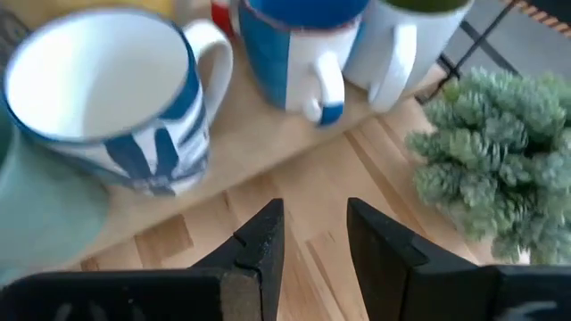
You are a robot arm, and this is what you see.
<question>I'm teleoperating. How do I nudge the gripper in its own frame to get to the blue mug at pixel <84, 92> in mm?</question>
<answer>left 123 / up 36 / forward 65</answer>
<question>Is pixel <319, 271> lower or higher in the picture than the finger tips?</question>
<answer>lower</answer>
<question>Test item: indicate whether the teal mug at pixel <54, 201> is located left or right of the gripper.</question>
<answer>left</answer>
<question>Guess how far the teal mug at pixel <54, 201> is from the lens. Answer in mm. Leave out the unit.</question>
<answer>153</answer>
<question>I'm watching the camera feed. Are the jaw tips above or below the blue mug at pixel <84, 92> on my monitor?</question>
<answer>below</answer>
